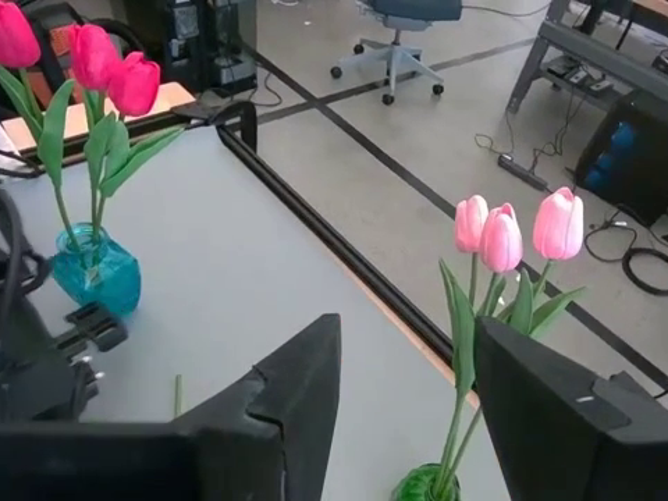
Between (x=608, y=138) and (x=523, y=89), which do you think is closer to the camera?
(x=608, y=138)

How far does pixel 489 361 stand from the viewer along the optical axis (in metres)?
0.092

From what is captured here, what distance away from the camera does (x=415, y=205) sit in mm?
2049

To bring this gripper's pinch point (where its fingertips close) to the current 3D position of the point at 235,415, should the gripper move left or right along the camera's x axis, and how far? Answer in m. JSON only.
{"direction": "left", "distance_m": 0.032}

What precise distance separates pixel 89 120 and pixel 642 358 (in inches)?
77.97

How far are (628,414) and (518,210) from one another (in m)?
2.248

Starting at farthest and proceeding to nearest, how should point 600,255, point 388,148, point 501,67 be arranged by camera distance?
point 501,67 → point 388,148 → point 600,255

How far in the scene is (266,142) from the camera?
7.242 feet

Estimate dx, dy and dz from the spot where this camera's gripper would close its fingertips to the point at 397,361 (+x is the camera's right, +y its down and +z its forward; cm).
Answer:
(6.3, 12.2, 46.1)

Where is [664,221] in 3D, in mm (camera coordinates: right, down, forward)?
(1759, -153, 2250)

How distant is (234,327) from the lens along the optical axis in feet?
1.879

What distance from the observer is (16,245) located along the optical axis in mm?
313

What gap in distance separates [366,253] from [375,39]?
1998 mm

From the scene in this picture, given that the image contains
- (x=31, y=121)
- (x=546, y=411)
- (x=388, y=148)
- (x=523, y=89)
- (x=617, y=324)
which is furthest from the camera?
(x=523, y=89)

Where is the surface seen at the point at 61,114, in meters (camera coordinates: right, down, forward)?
(-0.226, -0.113, 0.392)

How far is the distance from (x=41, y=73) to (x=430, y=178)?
63.49 inches

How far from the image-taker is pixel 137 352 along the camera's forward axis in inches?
21.12

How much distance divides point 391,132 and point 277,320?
6.556ft

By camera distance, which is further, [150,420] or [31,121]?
[150,420]

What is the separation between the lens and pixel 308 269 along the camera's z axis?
0.647m

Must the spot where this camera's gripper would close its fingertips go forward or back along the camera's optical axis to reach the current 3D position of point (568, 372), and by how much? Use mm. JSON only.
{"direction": "back", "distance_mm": 36}

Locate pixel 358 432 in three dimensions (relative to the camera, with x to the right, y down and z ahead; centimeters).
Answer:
(2.8, 20.5, 50.6)

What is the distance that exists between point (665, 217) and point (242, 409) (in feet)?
9.341

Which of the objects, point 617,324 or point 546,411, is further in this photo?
point 617,324

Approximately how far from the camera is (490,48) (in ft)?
10.934

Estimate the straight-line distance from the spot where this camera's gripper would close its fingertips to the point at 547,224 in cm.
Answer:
23.8

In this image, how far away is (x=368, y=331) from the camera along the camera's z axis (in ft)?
1.940
